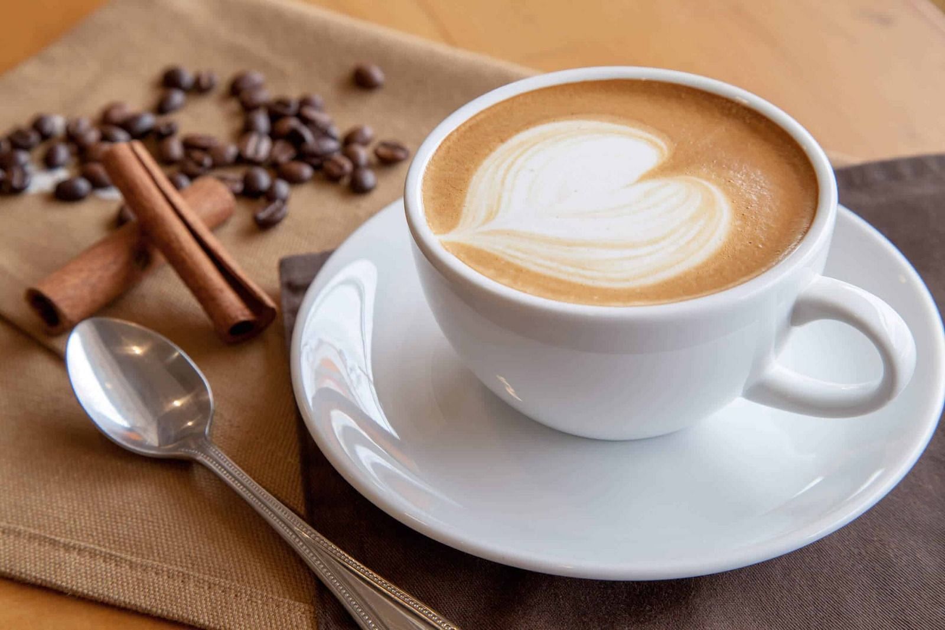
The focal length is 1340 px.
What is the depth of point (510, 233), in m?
0.304
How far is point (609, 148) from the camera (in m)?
0.325
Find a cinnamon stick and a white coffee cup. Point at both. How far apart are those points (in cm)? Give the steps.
Cinnamon stick: at (116, 264), depth ≈ 39.9 cm
White coffee cup: at (657, 338), depth ≈ 27.9 cm
Gap in the image plane ≈ 14.6 cm
Depth gap = 39.9 − 27.9 = 12.0 cm
Total distance = √(gap in the image plane² + depth gap²) = √(14.6² + 12.0²) = 18.9 cm
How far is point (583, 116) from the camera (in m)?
0.335
